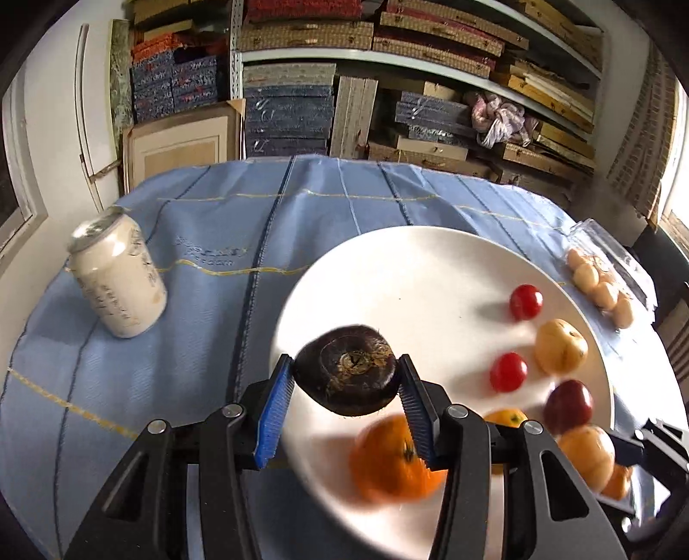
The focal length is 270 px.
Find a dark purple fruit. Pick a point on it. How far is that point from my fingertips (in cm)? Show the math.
Where the fingertips would meet: at (345, 361), depth: about 13.1 cm
Dark purple fruit: at (345, 370), depth: about 10.6 cm
Ahead = object depth - fingertip depth = 10.6 - 13.1 = -2.5 cm
Right of the fingertips: about 0.0 cm
Down from the fingertips: about -0.3 cm
Total distance = sqrt(ahead^2 + right^2 + down^2) = sqrt((-2.5)^2 + 0.0^2 + (-0.3)^2) = 2.5 cm
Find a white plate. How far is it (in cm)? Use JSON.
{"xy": [434, 290], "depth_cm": 21.2}
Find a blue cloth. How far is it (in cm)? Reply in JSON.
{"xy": [233, 234], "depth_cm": 26.3}
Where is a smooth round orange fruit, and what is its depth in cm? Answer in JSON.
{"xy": [386, 467], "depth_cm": 8.8}
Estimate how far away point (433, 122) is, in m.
0.95
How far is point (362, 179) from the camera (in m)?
0.39
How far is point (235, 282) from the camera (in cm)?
21.2
